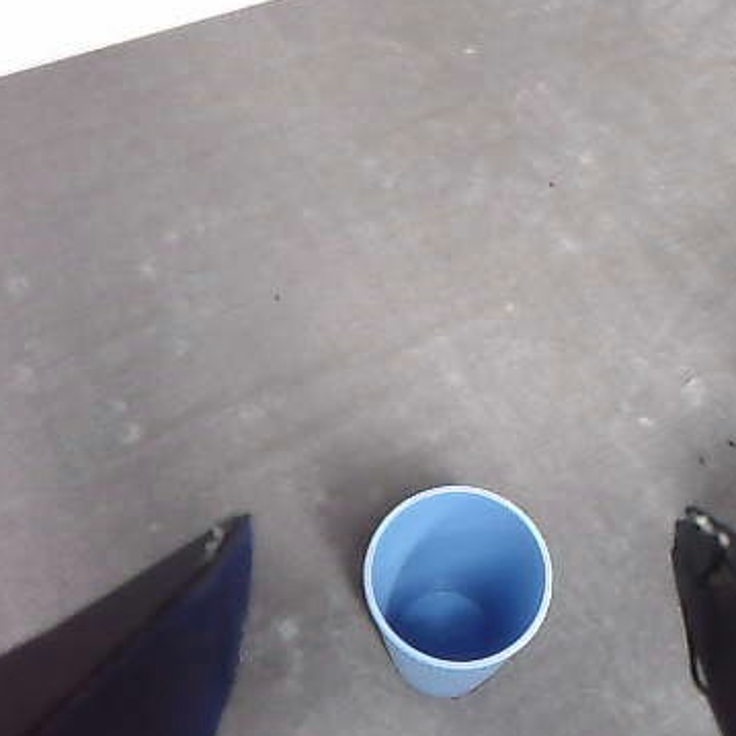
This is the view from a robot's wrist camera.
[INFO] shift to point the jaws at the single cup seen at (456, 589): 1 cm to the left, 23 cm down
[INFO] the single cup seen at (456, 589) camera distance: 51 cm
